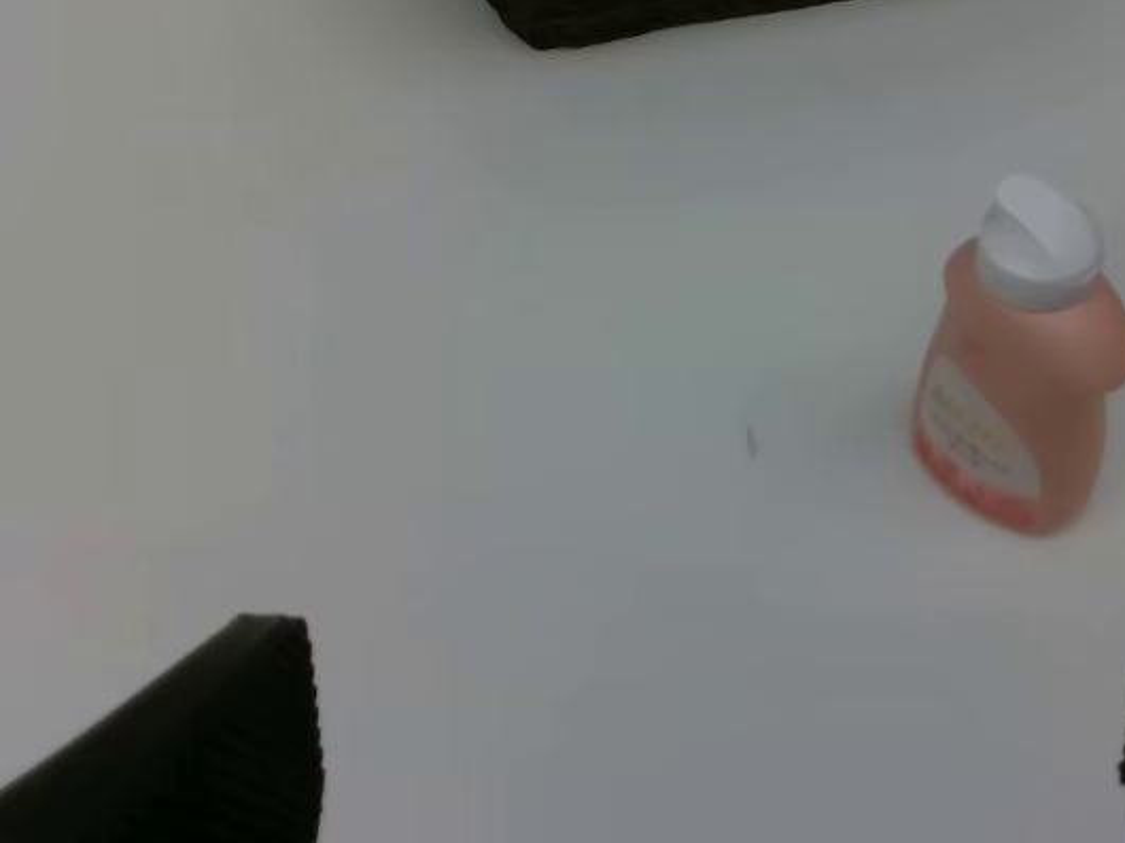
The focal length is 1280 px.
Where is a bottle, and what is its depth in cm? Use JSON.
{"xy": [1022, 383], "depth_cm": 31.7}
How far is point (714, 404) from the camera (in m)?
0.401
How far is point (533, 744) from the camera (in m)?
0.342
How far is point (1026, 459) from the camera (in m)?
0.340
